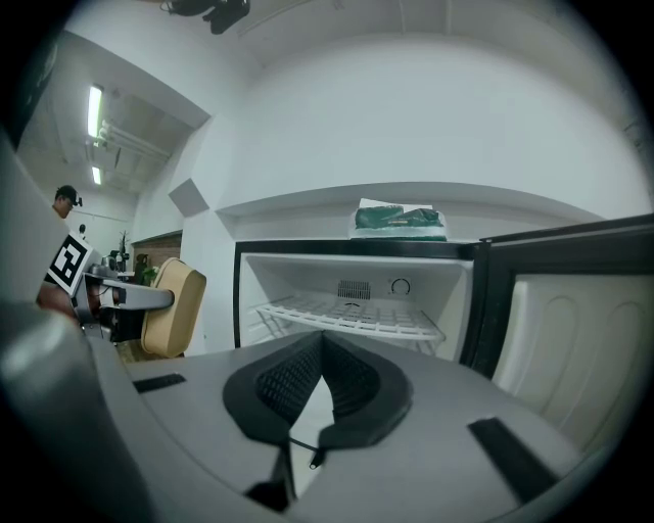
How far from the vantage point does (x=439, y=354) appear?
186 millimetres

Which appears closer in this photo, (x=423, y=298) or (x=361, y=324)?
(x=361, y=324)

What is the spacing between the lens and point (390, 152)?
0.439 m

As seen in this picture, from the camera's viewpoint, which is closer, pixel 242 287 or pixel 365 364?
pixel 365 364

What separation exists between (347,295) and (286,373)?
1.192 feet

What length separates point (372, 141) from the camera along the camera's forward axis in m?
0.462

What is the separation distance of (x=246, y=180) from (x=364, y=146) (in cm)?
56.6

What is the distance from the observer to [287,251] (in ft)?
0.807

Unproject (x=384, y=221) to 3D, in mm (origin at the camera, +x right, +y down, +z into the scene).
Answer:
(100, -63, 252)

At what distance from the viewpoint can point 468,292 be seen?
0.148m

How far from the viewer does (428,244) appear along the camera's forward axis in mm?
174

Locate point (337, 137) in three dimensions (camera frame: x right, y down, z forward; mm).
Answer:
(44, -468, 508)

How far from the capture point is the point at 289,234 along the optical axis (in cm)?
74.1

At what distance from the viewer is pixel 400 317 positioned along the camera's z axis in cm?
30.0

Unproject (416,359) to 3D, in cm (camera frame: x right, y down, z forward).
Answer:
(4.4, 5.0, 6.1)

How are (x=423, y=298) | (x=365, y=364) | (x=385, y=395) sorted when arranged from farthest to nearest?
(x=423, y=298) → (x=365, y=364) → (x=385, y=395)

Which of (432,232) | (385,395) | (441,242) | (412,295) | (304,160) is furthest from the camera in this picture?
(304,160)

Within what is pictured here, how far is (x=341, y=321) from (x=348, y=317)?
0.034 meters

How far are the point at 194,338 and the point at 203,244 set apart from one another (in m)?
0.618

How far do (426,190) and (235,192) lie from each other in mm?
856

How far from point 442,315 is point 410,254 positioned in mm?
124

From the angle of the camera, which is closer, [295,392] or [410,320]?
[295,392]

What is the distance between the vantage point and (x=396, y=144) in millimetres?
432
